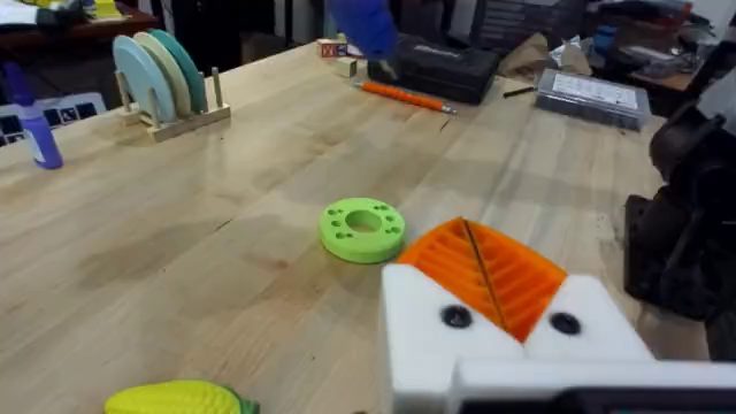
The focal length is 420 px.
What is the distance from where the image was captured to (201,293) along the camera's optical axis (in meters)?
0.358

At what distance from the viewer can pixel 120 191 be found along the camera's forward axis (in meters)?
0.462

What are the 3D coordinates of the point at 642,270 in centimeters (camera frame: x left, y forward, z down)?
(-28.6, 43.2, 6.1)

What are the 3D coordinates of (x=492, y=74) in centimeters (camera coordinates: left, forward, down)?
(-24.8, 81.4, -26.6)

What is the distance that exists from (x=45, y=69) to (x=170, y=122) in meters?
1.167

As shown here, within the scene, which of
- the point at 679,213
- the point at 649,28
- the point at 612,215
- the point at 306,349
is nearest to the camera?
the point at 306,349

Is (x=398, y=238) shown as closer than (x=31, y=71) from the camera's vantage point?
Yes

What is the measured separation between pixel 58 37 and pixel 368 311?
1.365 metres

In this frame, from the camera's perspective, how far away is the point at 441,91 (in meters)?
0.780

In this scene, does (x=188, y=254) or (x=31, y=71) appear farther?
(x=31, y=71)

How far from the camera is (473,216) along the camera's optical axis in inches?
19.31

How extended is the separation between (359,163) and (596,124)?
481mm

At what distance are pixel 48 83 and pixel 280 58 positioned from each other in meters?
0.967

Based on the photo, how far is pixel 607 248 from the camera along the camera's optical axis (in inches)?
18.46

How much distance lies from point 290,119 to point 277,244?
29.6 centimetres

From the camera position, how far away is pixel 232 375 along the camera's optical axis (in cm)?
30.2

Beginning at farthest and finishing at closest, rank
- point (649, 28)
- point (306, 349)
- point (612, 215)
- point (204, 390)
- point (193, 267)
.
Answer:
point (649, 28) → point (612, 215) → point (193, 267) → point (306, 349) → point (204, 390)

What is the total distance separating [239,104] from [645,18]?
1.640 m

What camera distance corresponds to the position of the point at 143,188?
0.472m

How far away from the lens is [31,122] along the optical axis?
0.455m

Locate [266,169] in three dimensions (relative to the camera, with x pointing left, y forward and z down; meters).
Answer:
(0.124, 0.528, -0.053)

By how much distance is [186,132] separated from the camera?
58.6 centimetres

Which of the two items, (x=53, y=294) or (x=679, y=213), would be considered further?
(x=679, y=213)
